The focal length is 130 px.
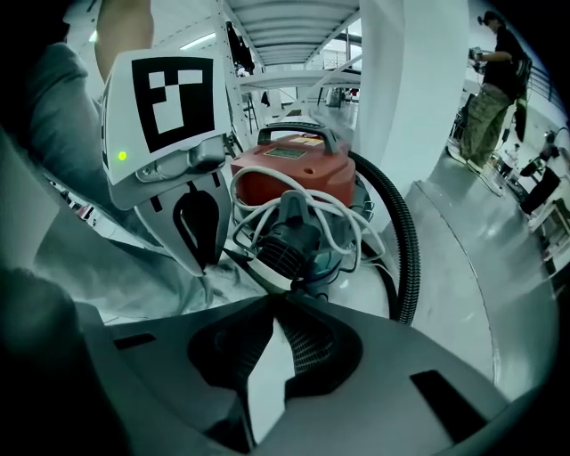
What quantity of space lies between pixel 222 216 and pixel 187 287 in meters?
0.34

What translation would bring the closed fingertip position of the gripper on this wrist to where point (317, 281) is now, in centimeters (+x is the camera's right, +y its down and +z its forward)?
(11.1, 11.1, 27.7)

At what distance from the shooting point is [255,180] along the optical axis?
0.595 ft

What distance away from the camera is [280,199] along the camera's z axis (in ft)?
0.52

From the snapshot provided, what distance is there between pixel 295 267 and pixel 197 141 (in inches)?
5.82

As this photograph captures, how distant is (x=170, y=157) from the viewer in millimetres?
80

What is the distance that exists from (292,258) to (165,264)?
0.37m

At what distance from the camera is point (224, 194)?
0.15 meters

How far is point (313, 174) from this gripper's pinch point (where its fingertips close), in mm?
135

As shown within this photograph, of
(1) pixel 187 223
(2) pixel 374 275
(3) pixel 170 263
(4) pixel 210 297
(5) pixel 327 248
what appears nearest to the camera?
(1) pixel 187 223

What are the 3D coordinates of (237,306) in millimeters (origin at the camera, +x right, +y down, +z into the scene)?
(-30, 53, 80)

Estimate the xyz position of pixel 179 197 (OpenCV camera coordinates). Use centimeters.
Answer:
(-9.5, -2.8, 10.4)

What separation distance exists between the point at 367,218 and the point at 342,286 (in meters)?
0.32

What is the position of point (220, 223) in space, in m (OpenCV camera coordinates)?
(-0.075, -0.005, 0.153)

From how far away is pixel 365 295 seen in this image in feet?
1.37

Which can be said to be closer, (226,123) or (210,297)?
(226,123)

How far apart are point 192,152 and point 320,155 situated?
0.17 m

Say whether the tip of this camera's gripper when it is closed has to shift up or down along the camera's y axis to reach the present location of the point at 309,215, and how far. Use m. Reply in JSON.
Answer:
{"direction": "up", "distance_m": 0.068}

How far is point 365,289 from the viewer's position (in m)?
0.43

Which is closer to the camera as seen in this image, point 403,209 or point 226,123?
point 226,123

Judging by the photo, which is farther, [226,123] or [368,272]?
[368,272]

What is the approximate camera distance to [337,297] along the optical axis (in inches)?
16.92

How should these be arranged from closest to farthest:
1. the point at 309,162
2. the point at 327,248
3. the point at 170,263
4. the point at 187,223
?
1. the point at 187,223
2. the point at 309,162
3. the point at 327,248
4. the point at 170,263

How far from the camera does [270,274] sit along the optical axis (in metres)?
0.13

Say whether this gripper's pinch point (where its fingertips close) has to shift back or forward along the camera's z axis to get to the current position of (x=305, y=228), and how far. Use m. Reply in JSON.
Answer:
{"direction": "forward", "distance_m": 0.053}

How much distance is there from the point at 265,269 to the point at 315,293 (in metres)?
0.32

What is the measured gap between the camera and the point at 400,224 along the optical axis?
0.20 m
